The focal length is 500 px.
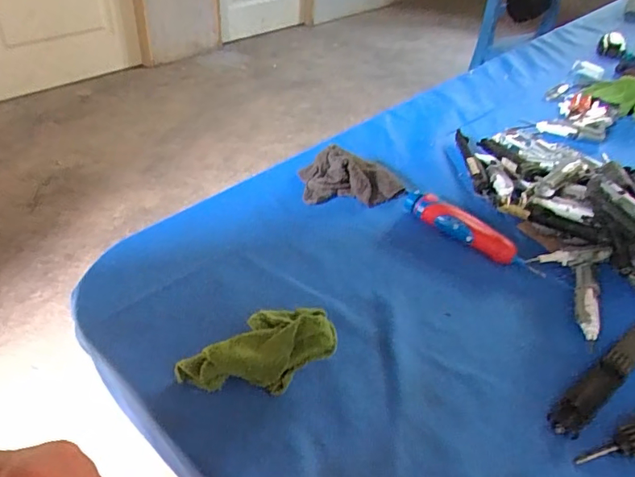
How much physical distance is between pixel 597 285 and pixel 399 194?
227 mm

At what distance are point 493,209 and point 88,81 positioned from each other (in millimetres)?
2240

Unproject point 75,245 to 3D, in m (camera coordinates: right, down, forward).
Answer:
(-0.688, 0.019, 1.422)

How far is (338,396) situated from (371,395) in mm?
25

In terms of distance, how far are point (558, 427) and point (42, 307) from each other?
4.104 feet

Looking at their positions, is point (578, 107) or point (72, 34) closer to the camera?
point (578, 107)

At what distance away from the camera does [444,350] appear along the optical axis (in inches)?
16.50

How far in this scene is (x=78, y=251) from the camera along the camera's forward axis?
4.603 ft

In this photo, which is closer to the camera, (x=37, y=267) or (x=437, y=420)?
(x=437, y=420)

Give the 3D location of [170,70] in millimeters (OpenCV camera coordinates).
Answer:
(-776, -887, 2640)

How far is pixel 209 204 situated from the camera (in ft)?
1.86

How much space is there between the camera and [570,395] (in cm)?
38.6

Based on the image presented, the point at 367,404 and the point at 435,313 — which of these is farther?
the point at 435,313

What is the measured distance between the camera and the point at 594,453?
13.87 inches

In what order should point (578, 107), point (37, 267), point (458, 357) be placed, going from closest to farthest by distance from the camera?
point (458, 357) < point (578, 107) < point (37, 267)

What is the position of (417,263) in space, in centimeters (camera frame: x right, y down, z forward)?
(10.0, 2.5, 50.5)

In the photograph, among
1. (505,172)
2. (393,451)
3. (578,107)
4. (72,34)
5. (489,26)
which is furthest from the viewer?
(72,34)

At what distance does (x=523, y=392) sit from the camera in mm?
390

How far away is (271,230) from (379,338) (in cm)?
17.8

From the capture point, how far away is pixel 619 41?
103.6 centimetres

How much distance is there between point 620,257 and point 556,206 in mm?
106

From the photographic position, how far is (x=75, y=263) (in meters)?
1.38

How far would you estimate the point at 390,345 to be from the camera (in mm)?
421
